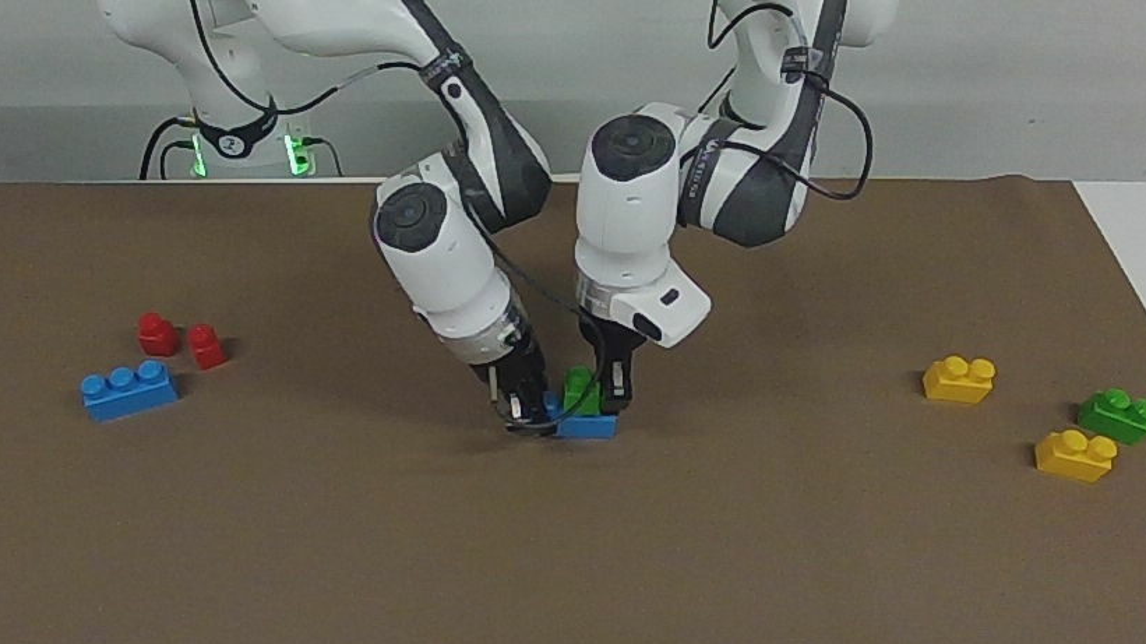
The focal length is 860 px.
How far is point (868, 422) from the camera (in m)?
1.01
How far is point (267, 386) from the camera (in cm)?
103.7
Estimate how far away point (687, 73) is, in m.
1.87
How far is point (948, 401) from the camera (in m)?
1.03
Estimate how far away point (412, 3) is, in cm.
78.0
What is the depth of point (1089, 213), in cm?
123.2
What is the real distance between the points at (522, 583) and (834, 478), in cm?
37.5
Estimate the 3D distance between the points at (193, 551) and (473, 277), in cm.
43.9
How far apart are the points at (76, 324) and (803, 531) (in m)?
0.91
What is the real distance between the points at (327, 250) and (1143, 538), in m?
1.03
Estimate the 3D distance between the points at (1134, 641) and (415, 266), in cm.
82.2
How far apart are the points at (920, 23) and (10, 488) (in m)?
1.85
